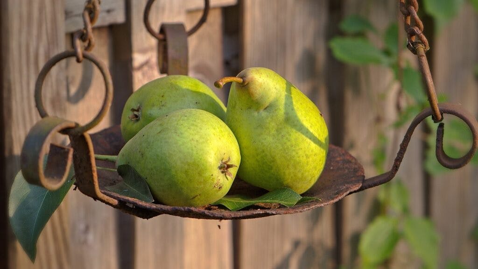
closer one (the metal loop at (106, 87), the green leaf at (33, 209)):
The metal loop
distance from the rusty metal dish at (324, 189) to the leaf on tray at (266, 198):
2.3 inches
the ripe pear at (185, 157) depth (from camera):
22.3 inches
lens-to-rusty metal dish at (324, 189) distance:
25.0 inches
